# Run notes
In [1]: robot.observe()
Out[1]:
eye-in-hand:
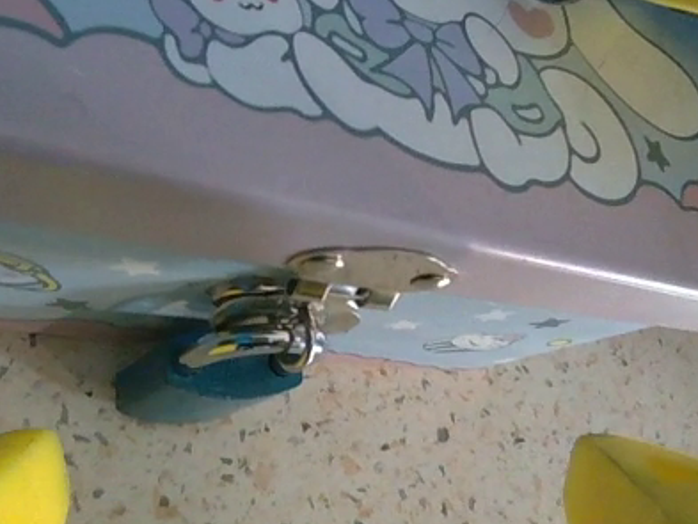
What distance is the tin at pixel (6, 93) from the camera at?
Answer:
~5.2 cm
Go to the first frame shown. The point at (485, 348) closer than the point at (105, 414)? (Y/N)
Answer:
N
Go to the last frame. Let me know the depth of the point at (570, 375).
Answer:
~19.7 cm
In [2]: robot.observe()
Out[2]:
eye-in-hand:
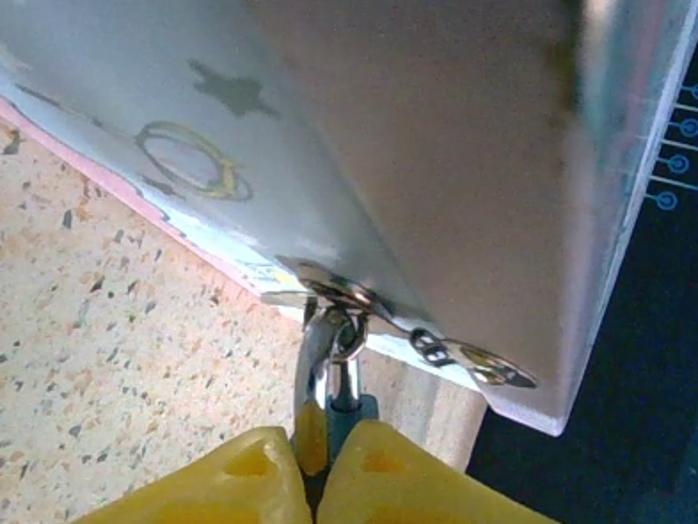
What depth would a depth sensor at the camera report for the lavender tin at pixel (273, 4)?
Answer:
~5.6 cm
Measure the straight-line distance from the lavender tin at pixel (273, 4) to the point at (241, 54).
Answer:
~0.9 cm
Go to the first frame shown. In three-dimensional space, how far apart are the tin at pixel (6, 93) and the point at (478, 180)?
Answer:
~5.2 cm
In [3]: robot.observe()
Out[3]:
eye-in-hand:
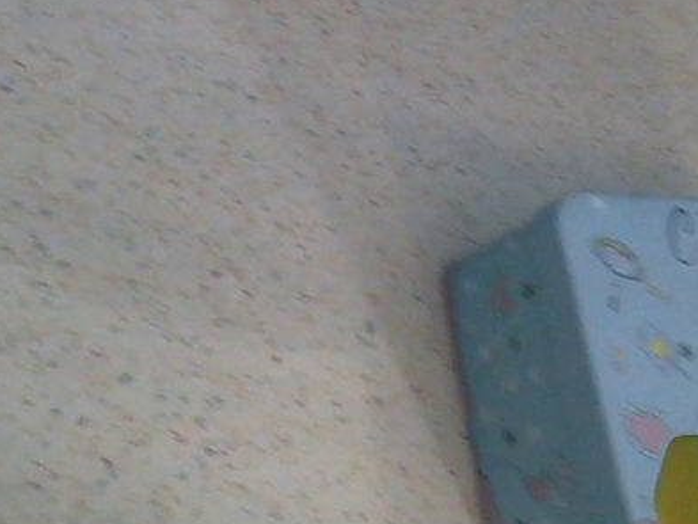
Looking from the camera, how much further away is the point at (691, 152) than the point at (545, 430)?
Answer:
~16.1 cm
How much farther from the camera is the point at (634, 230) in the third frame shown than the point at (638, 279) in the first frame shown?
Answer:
14.8 cm
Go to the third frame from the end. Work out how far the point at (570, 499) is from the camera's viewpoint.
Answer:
~9.7 cm
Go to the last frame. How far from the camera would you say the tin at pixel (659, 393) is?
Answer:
~22.4 cm
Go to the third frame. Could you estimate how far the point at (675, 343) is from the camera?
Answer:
~23.4 cm
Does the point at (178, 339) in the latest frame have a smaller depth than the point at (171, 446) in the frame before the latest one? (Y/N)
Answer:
N
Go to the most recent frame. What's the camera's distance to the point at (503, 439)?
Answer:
~25.8 cm
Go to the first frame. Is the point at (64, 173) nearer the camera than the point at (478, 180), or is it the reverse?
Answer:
The point at (64, 173)
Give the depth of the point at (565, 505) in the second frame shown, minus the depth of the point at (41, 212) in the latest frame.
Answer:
44.2 cm
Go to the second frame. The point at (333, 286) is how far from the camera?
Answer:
~10.7 cm
